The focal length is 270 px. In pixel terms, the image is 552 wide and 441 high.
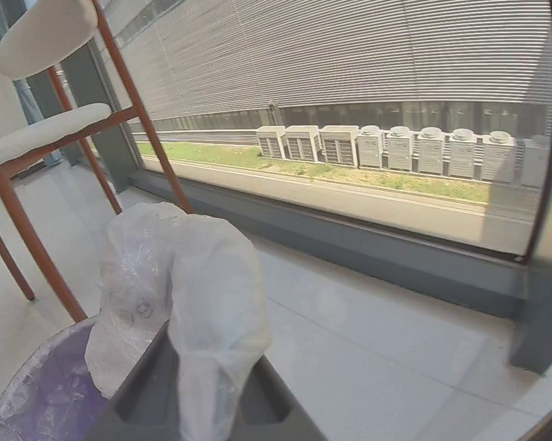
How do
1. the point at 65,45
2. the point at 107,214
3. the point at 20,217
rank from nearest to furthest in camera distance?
the point at 20,217 < the point at 65,45 < the point at 107,214

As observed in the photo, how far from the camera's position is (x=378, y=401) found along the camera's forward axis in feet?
1.099

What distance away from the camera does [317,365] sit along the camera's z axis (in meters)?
0.397

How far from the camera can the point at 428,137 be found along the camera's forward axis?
1.243ft

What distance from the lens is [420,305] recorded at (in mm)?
436

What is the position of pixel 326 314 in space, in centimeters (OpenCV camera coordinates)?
(8.8, 15.9, 46.7)

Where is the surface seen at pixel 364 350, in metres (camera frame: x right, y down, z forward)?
(0.137, 0.193, 0.401)

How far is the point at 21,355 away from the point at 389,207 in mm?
847

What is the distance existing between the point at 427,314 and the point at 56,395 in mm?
497

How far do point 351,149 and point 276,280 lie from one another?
0.941 ft

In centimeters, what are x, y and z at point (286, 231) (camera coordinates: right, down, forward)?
(2.3, 2.3, 60.0)

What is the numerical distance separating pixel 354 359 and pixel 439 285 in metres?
0.168

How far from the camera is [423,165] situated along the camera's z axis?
410mm

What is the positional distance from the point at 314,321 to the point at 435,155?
0.319m

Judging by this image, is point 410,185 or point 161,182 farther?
point 161,182

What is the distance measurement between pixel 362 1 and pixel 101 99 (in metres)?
1.101

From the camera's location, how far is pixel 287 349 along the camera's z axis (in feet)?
1.404

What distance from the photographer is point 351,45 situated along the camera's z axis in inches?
14.10

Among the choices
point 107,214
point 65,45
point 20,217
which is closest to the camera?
point 20,217

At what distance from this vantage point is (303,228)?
59.1 centimetres

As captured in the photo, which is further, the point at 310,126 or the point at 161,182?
the point at 161,182

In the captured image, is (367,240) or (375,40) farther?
(367,240)

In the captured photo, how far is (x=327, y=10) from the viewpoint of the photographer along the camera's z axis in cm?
34.0
